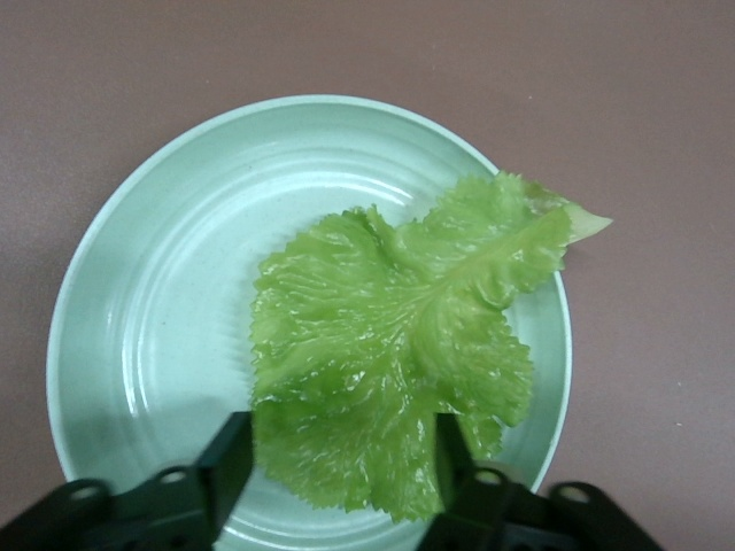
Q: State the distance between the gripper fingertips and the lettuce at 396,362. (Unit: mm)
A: 39
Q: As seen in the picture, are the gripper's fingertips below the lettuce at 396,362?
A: yes
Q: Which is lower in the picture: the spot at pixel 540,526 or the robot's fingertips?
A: the spot at pixel 540,526
